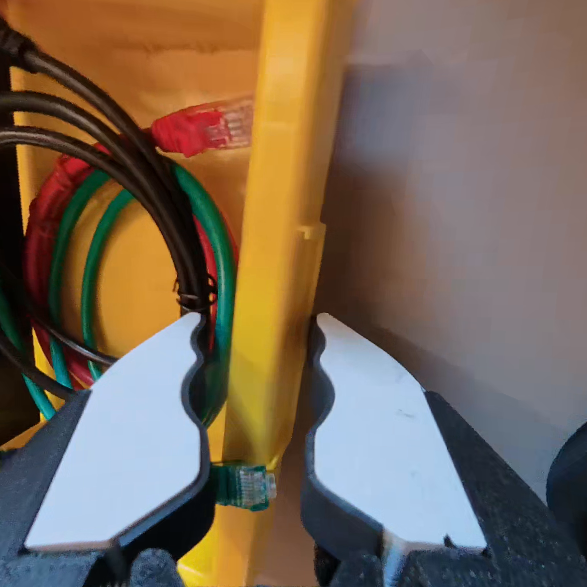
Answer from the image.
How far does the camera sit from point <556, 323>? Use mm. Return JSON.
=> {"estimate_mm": 140}
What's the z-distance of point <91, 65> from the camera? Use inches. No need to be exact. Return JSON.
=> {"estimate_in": 7}
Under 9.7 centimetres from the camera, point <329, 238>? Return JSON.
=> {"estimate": false}
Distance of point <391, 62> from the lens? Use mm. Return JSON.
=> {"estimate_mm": 143}
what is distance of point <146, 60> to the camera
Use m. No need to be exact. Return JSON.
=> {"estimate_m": 0.16}
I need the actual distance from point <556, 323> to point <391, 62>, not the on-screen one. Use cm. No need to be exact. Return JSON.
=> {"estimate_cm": 10}
